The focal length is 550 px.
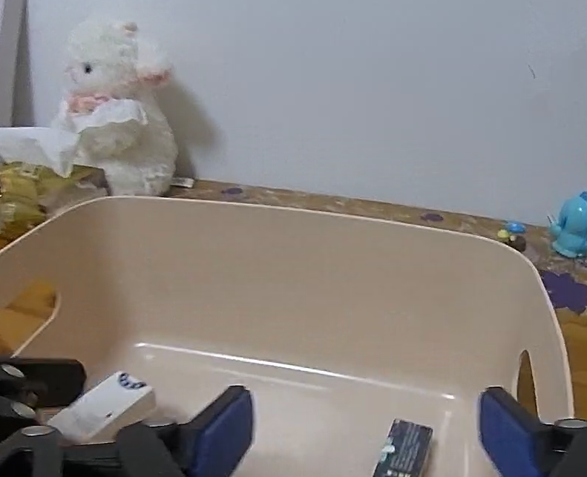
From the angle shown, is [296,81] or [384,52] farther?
[296,81]

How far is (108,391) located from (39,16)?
63.5 centimetres

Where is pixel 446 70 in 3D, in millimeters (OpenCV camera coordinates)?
(165, -190, 581)

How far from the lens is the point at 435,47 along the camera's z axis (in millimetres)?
575

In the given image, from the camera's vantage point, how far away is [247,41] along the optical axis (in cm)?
63.6

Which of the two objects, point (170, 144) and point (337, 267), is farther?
point (170, 144)

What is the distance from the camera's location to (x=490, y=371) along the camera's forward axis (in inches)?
12.35

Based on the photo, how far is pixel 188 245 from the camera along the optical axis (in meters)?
0.37

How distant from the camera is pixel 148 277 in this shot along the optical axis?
0.39 metres

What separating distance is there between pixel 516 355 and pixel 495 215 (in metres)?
0.39

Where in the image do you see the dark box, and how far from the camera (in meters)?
(404, 459), 0.277 meters

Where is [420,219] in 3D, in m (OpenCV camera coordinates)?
(0.145, -0.023, 0.624)

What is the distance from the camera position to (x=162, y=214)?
0.36 metres

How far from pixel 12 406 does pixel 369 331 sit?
0.25 m

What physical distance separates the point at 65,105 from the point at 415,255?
48.8 centimetres

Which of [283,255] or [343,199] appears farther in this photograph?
[343,199]

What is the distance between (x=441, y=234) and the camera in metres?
0.32

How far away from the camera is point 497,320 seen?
0.31 metres
